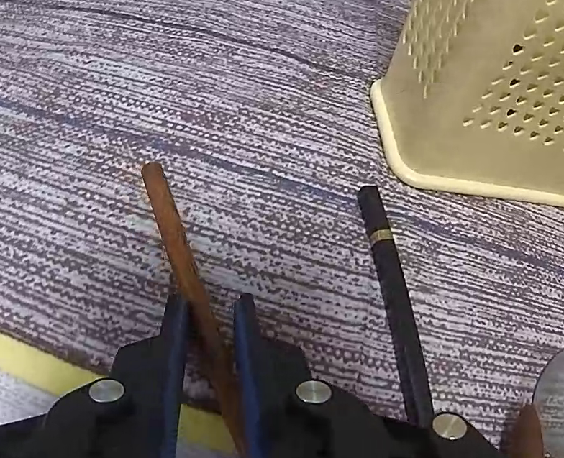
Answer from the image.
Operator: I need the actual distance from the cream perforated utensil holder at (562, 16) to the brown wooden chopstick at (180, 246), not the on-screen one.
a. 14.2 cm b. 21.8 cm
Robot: a
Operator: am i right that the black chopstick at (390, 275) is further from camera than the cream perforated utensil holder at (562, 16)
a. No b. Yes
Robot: b
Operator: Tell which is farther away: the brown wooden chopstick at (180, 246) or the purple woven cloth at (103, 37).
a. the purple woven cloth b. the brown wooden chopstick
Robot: a
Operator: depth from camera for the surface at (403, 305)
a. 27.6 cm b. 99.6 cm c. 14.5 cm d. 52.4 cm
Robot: c
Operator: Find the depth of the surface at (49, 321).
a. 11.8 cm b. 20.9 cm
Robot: a
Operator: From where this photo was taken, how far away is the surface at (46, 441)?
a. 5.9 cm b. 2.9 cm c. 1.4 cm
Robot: a
